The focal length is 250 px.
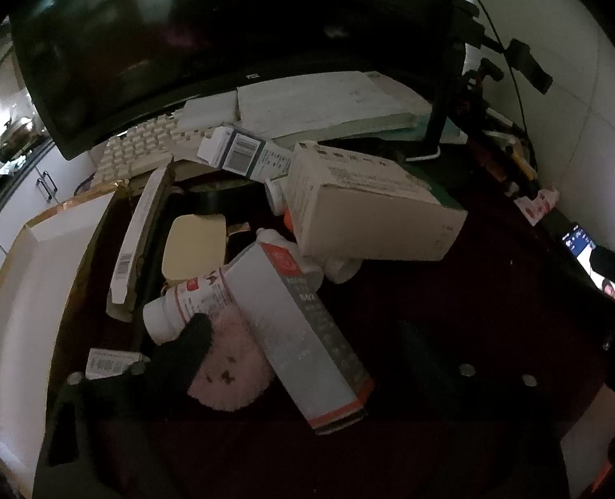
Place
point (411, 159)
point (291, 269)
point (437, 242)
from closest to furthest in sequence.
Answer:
point (291, 269) → point (437, 242) → point (411, 159)

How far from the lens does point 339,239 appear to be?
12.1 cm

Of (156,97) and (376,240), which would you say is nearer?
(376,240)

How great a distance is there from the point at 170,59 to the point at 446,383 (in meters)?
0.412

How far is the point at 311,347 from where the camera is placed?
0.300 feet

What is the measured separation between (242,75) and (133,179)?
0.205 m

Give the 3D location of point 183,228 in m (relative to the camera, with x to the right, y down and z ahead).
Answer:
(-0.092, -0.016, 0.172)

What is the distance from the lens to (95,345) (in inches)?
4.70

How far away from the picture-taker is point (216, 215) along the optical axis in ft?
0.601

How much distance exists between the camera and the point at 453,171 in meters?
0.207

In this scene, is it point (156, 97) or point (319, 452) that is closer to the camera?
point (319, 452)

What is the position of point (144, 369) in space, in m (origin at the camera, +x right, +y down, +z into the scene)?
(-0.053, 0.039, 0.062)

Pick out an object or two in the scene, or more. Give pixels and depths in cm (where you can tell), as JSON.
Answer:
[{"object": "white bottle", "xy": [183, 306], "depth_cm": 11.4}, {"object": "large beige box", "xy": [370, 204], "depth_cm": 11.2}, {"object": "lit phone", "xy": [588, 265]}, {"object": "long grey carton", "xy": [301, 334], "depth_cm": 9.4}]

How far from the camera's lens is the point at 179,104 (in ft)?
0.951

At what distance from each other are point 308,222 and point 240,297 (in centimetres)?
4.6

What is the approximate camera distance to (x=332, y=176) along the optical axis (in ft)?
0.363

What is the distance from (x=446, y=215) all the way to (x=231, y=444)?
0.172 metres

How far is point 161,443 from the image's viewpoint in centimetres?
9.3
